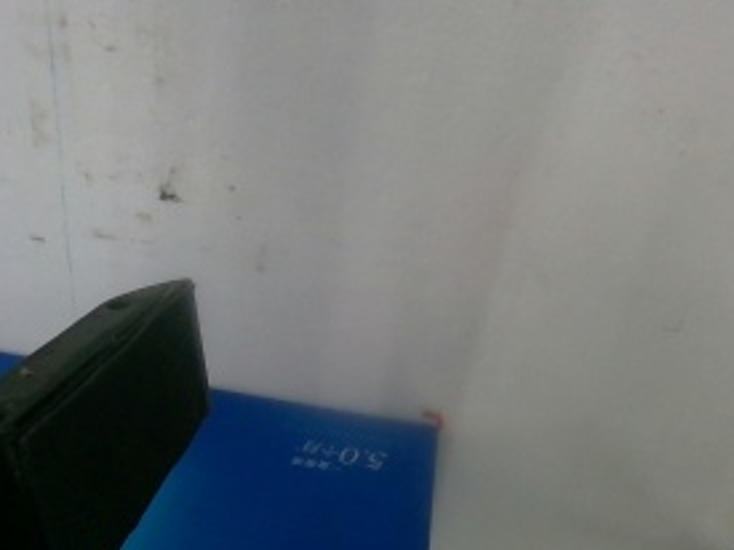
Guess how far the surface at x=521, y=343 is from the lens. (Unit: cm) 22.2 centimetres.
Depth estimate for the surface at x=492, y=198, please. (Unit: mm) 204 millimetres.
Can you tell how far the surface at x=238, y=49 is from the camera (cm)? 20.0 centimetres.
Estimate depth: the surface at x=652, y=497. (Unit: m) 0.239 metres.
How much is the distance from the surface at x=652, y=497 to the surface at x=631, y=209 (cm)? 13.2 centimetres.
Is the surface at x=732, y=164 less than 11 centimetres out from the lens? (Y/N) N.
